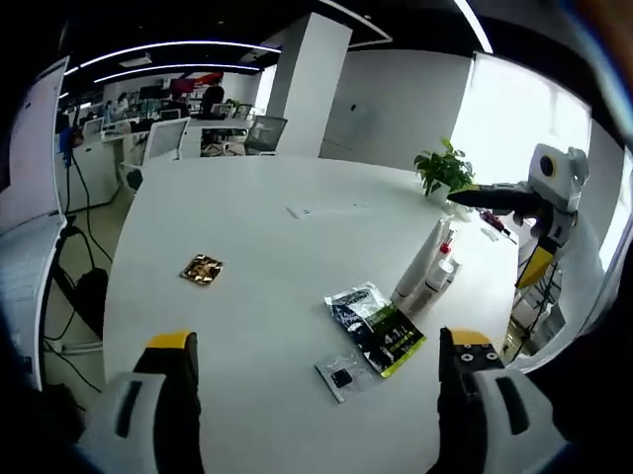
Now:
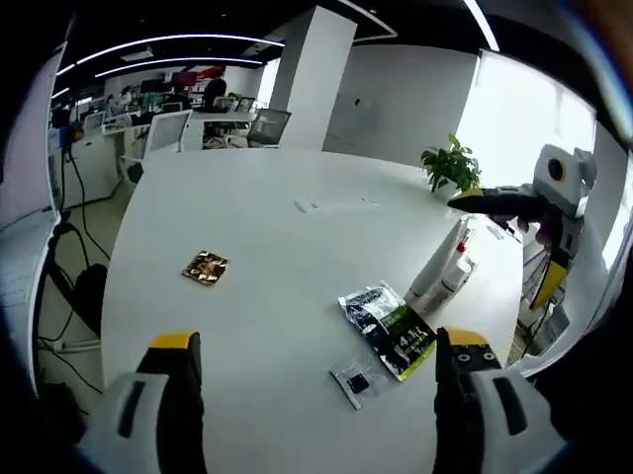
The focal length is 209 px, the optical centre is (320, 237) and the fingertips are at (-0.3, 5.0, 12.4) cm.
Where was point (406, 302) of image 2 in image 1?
[392, 302]
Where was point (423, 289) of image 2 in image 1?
[408, 290]
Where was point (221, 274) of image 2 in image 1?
[215, 275]
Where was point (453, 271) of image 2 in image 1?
[435, 271]
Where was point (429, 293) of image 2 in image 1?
[414, 293]
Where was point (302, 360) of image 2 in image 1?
[289, 356]
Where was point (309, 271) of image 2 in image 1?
[298, 273]
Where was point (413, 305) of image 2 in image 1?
[399, 305]
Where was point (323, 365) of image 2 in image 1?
[309, 361]
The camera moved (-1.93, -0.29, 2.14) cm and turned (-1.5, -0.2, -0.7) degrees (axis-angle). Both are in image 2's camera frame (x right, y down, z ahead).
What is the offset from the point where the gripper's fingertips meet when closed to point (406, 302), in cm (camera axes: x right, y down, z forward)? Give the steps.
Same point in image 1: (392, 302)
Lens distortion: too large to triangulate
Depth: about 32.8 cm
Right of the camera: about 15.0 cm
Down from the camera: about 11.4 cm
Offset = (right, down, depth) - fingertips = (15.0, 11.4, 32.8) - (-0.3, 5.0, 12.4) = (15.3, 6.4, 20.4) cm
If I closed now, would that point be between the fingertips? no
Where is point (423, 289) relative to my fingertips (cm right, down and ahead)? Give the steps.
Same point in image 1: (408, 290)
Lens distortion: too large to triangulate
Depth: about 30.3 cm
Right of the camera: about 16.8 cm
Down from the camera: about 8.6 cm
Offset = (right, down, depth) - fingertips = (16.8, 8.6, 30.3) - (-0.3, 5.0, 12.4) = (17.1, 3.6, 17.9) cm
If I closed now, would that point be between the fingertips? no
